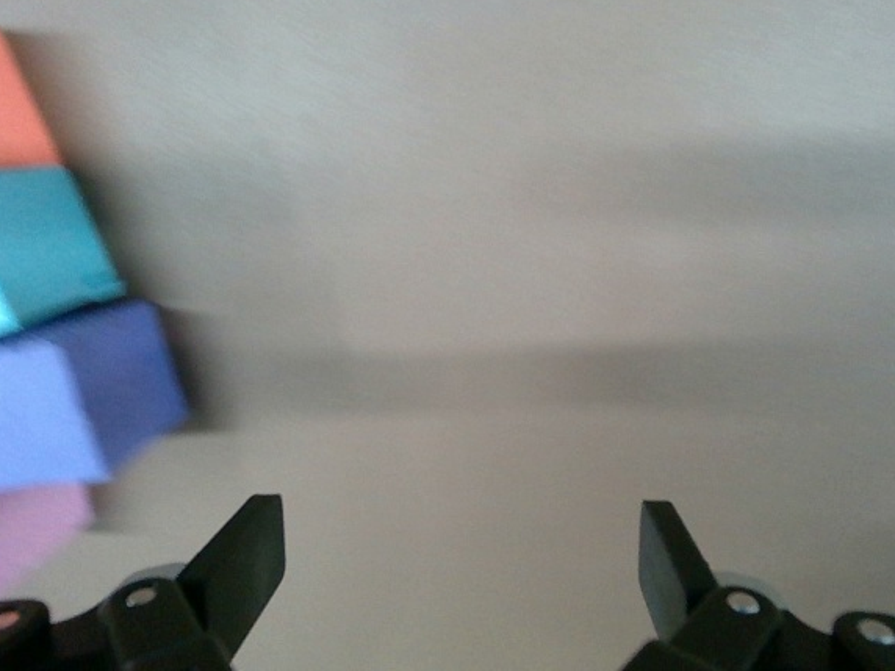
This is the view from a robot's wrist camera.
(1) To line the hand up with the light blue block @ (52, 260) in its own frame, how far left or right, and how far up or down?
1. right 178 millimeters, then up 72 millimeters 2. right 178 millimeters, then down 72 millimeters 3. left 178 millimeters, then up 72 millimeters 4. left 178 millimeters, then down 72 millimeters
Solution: 3.
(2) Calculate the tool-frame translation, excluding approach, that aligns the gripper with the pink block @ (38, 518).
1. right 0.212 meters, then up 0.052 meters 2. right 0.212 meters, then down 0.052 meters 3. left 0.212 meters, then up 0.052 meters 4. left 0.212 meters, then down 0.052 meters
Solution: 4.
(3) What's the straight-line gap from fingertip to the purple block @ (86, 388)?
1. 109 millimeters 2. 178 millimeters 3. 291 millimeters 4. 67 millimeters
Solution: 2.
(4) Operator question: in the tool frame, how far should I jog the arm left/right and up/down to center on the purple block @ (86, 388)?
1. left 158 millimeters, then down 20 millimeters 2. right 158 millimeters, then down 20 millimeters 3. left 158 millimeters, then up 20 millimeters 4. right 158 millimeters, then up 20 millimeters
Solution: 3.
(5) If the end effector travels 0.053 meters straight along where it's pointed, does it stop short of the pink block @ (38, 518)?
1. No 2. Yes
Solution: 2.
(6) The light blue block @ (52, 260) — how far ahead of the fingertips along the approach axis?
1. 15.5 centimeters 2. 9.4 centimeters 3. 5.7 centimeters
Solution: 2.
